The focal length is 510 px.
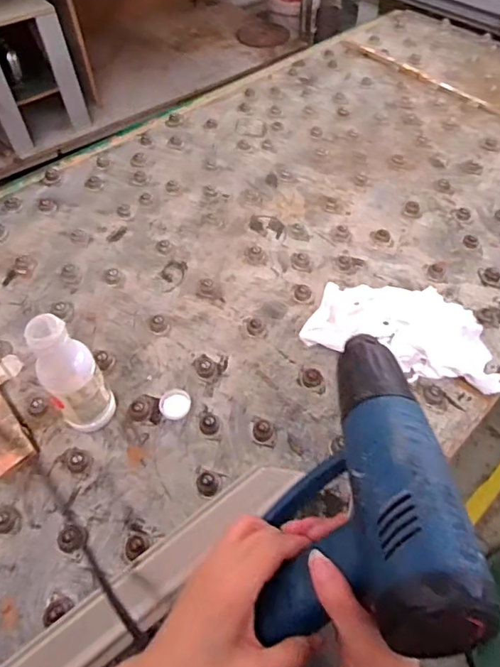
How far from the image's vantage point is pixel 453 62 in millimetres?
1052

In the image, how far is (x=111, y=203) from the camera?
0.876 metres

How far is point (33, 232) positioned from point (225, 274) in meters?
0.325

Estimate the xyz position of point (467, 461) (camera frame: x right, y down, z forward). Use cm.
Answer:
(53.7, 30.5, 128.7)

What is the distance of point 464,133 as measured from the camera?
93.0 cm

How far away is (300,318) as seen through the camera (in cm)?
74.4

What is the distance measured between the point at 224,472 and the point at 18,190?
62.2 centimetres

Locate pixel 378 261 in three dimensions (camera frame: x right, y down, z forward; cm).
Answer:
(20.4, -11.8, 79.0)

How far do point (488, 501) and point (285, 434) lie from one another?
0.833m

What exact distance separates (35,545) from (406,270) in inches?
23.76

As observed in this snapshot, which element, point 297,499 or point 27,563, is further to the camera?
point 27,563

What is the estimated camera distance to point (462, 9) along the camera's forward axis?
117.9 cm

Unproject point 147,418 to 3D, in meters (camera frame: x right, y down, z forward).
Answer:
(-0.129, 0.102, 0.673)

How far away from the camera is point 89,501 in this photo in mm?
624

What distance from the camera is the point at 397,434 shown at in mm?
365

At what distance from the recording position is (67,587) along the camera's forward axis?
0.582m

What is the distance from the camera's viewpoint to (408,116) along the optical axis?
0.965 metres

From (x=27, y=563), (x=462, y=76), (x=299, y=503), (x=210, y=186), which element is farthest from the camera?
(x=462, y=76)

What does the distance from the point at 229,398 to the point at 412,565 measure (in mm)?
395

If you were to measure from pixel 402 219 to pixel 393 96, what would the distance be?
354mm

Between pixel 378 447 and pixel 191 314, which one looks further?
pixel 191 314

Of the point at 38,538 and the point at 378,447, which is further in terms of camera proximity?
the point at 38,538

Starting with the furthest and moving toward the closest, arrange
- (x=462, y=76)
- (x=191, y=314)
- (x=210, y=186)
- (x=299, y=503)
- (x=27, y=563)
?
1. (x=462, y=76)
2. (x=210, y=186)
3. (x=191, y=314)
4. (x=27, y=563)
5. (x=299, y=503)
